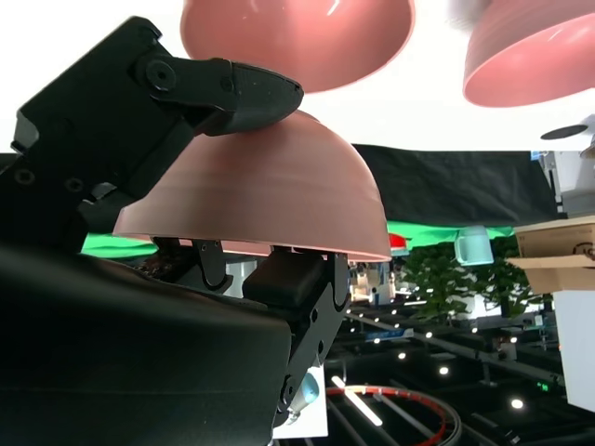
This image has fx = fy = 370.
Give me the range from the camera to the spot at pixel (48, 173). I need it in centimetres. about 6.4 cm
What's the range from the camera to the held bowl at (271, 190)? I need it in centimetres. about 11.3 cm
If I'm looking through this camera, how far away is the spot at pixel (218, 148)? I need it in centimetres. about 11.6 cm
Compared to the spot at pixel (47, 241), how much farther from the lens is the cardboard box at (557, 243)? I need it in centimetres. about 163.2 cm
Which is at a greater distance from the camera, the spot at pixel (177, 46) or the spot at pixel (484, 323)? the spot at pixel (484, 323)
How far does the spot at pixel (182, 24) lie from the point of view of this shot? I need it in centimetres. about 18.6 cm
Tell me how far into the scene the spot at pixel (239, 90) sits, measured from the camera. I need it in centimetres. about 9.4 cm
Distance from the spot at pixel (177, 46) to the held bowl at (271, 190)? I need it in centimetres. about 22.6 cm
